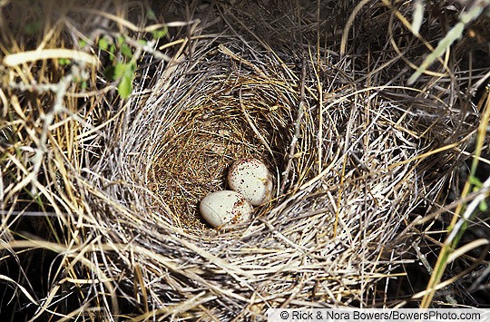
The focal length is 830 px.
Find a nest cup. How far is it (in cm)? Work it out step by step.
Location: (219, 141)
Edge pixels: (162, 200), (279, 81)
Span in pixels = √((279 − 162)² + (200 − 81)²) = 167 px
Real span ≈ 6.7 cm
Distance = focal length × real span ÷ span in pixels = 830 × 6.7 ÷ 167 = 33.3 cm
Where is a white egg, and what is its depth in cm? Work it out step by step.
Location: (225, 208)
Edge pixels: (199, 207), (252, 209)
Span in pixels = √((252 − 199)² + (209 − 207)²) = 53 px
Real span ≈ 2.1 cm
Distance = focal length × real span ÷ span in pixels = 830 × 2.1 ÷ 53 = 32.9 cm
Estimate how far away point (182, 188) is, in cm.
33.6
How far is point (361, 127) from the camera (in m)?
0.30
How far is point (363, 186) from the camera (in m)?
0.29
